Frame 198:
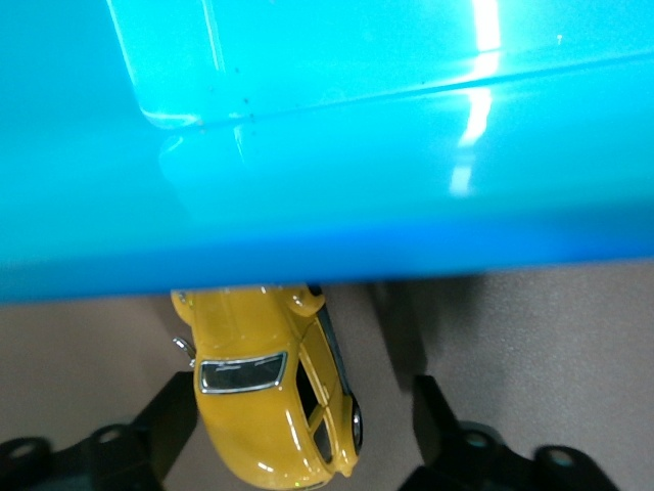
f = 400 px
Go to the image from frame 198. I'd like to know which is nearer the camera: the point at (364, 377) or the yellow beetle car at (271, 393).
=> The yellow beetle car at (271, 393).
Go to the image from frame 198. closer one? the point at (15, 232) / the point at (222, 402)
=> The point at (15, 232).
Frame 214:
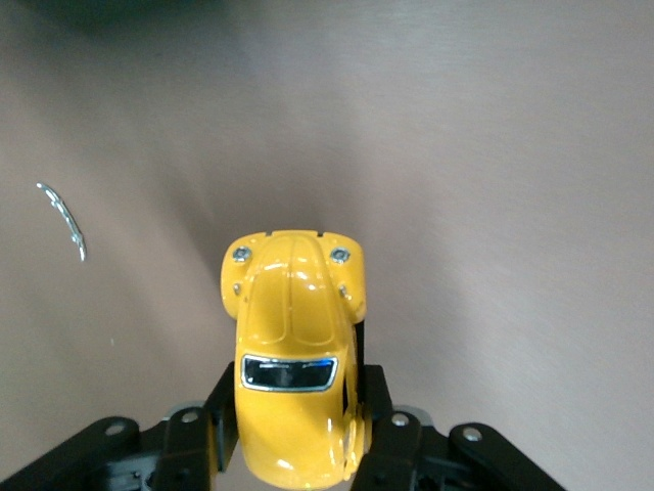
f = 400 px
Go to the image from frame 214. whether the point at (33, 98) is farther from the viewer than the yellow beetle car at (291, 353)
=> Yes.
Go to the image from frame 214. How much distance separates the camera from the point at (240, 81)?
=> Approx. 171 millimeters.
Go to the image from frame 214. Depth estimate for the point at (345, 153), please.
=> Approx. 177 millimeters.
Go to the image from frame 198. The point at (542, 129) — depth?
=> Approx. 112 millimeters.
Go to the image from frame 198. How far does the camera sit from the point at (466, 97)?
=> Approx. 111 millimeters.
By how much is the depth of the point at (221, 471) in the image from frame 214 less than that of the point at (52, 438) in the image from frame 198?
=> 73 millimeters.
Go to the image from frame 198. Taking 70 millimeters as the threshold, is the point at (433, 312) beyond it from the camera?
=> Yes.
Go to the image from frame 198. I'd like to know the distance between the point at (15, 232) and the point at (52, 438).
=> Approx. 152 millimeters.
